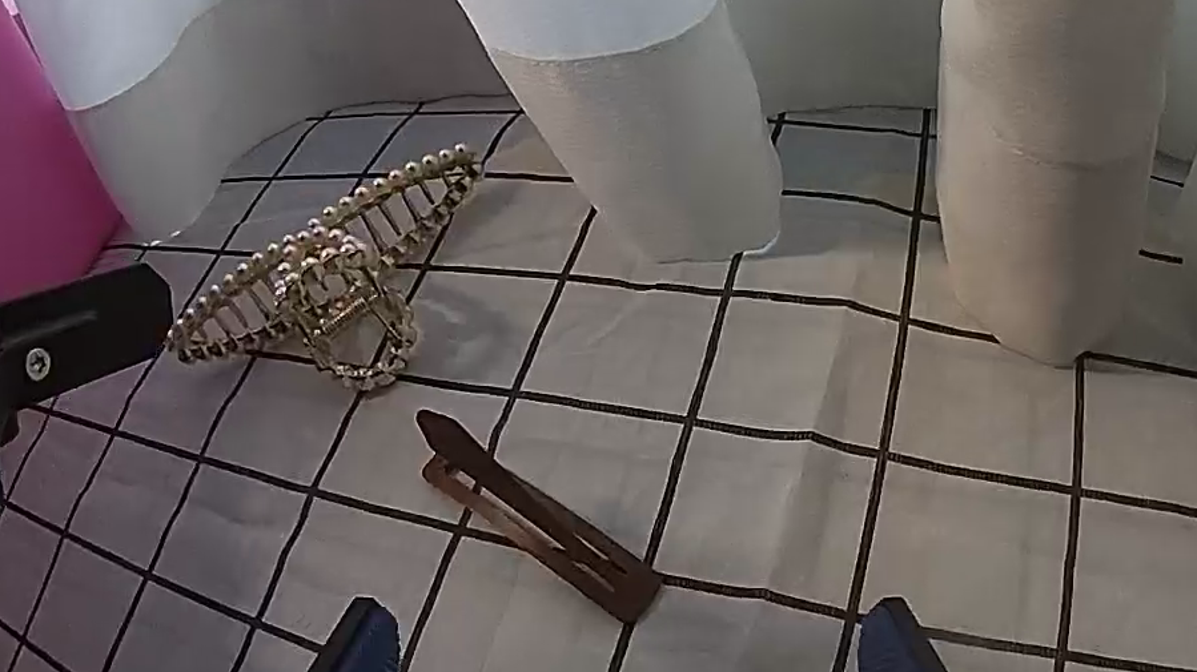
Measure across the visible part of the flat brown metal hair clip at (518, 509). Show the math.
True span ≈ 6.1 cm
Endpoints: (424, 439), (649, 607)
Apparent span = √((649 − 424)² + (607 − 439)²) = 281 px
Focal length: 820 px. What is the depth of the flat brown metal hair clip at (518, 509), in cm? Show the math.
Depth = focal length × true span ÷ apparent span = 820 × 6.1 ÷ 281 = 17.8 cm
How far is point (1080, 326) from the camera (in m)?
0.172
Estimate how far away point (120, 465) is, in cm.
23.1
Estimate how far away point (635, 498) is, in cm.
19.0
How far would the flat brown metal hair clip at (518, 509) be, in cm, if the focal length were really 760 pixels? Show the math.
Depth = focal length × true span ÷ apparent span = 760 × 6.1 ÷ 281 = 16.5 cm
